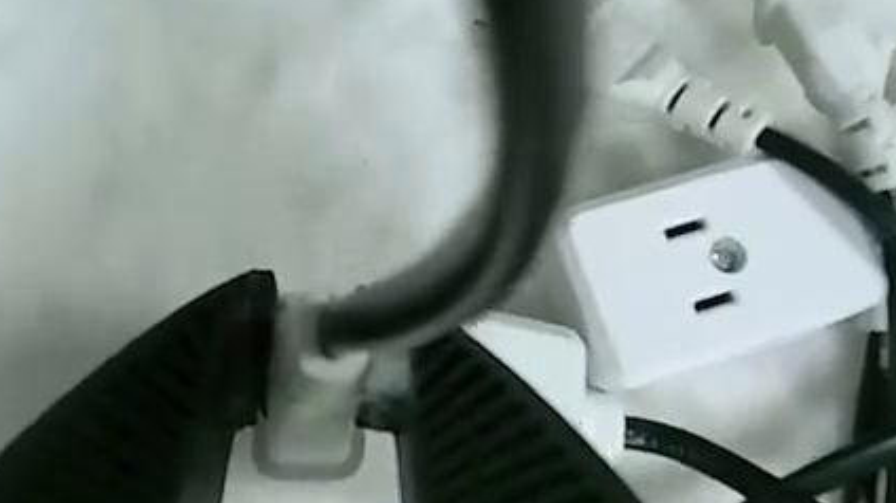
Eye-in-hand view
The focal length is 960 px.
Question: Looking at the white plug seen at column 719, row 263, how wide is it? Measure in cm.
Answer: 2.9cm.

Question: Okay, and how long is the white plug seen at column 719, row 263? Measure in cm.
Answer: 4.7cm.

